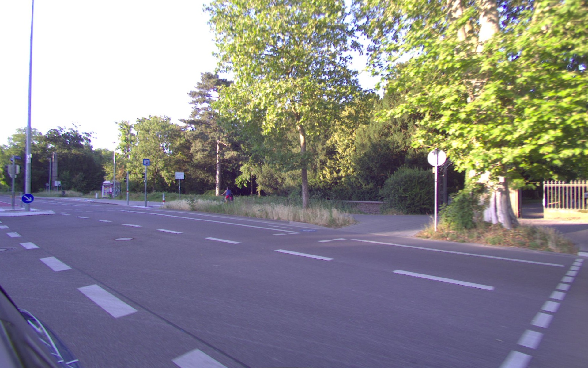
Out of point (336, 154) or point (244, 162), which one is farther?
point (244, 162)

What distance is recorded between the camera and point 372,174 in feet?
110

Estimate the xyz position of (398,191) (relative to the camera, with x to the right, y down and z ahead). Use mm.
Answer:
(7737, 583, 21746)

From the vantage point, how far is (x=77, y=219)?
1590cm

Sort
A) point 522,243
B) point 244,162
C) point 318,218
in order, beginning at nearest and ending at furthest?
point 522,243
point 318,218
point 244,162

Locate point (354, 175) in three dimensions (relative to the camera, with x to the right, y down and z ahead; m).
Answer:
(7.95, -0.92, 37.43)

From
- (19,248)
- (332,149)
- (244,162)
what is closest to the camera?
(19,248)

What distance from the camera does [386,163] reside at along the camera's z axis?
2849 cm

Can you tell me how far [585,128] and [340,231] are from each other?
7751 millimetres

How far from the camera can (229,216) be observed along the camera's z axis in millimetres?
17673

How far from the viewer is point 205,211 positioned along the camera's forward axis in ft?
65.2

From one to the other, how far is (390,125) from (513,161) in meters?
20.1

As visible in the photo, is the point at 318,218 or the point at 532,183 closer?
the point at 532,183

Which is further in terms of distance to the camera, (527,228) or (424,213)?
(424,213)

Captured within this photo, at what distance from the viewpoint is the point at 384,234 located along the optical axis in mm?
11597

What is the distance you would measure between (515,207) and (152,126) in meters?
65.8

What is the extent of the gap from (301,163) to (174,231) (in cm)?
774

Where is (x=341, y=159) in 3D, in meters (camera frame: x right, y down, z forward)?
(6.67, -2.98, 39.44)

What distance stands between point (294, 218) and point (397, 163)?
58.5 feet

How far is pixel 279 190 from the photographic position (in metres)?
47.5

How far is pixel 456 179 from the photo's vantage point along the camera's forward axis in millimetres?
31477

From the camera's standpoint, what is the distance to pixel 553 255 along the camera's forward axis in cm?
793

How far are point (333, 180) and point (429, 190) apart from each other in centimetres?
1579
